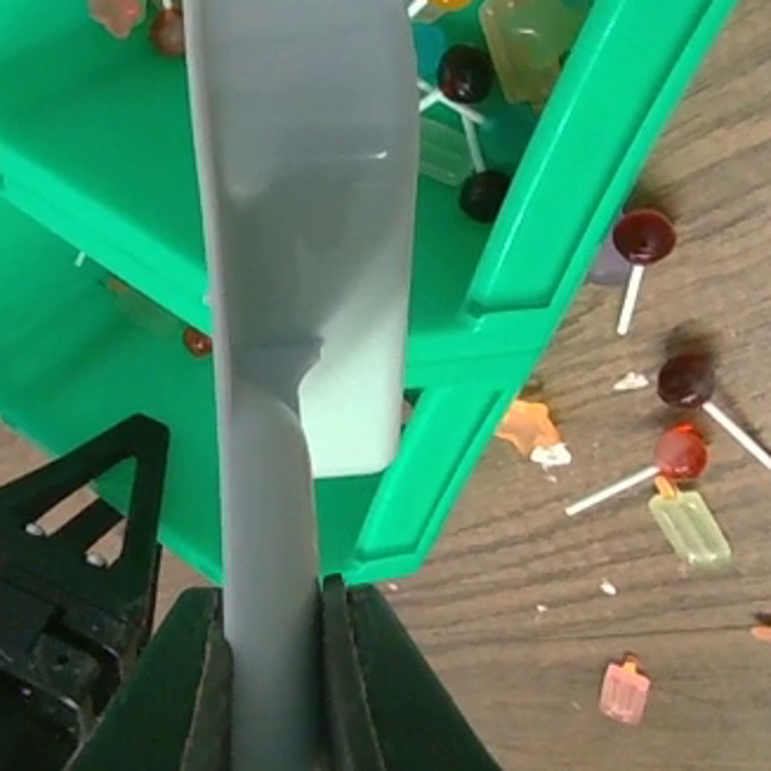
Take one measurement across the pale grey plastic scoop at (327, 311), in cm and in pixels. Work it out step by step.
Actual size ≈ 2.2 cm
Edge pixels: (216, 317), (407, 307)
Size in pixels = √((407 - 216)² + (317 - 307)²) = 191 px
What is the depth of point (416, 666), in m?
0.073
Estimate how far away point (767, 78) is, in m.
0.200
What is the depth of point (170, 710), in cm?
6.7
